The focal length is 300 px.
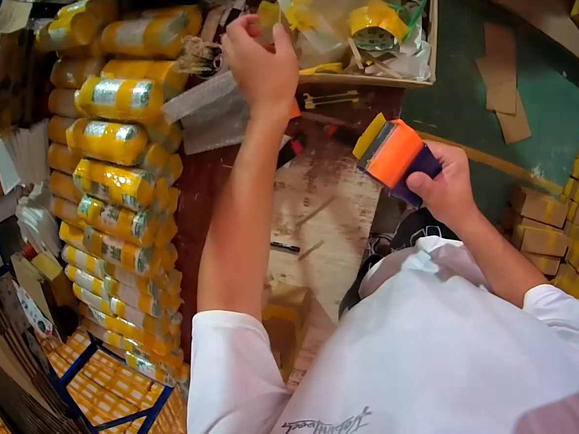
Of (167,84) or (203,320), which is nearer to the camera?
(203,320)

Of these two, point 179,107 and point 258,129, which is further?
point 179,107

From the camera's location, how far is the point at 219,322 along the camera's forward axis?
30.3 cm

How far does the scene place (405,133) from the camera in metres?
0.25

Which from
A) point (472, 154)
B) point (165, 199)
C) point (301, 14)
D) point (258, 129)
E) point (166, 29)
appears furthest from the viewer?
point (472, 154)

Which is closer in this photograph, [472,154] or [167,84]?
[167,84]

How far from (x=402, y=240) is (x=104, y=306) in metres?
1.09

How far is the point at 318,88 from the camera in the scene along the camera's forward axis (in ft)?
2.20

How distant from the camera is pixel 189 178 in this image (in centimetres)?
84.4

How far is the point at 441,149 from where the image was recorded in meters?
0.30

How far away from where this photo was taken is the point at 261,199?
356 millimetres

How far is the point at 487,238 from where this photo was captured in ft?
1.00

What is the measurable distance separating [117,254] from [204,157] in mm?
353

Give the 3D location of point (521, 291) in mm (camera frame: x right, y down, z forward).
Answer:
(299, 95, 297)

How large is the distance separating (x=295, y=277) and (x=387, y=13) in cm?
72.6

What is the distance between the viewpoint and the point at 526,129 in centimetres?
110.3

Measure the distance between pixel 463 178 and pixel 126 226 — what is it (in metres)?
0.69

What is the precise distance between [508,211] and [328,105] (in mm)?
1135

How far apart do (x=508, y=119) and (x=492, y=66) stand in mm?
272

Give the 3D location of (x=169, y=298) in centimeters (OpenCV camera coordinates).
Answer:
(-40.6, 26.1, 91.8)

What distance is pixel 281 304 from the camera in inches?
30.07

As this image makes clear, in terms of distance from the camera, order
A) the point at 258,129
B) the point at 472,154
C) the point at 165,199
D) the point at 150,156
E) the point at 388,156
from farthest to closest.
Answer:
the point at 472,154 > the point at 165,199 > the point at 150,156 > the point at 258,129 > the point at 388,156

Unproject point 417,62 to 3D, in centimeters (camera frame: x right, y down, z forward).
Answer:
(19.9, -25.8, 41.6)
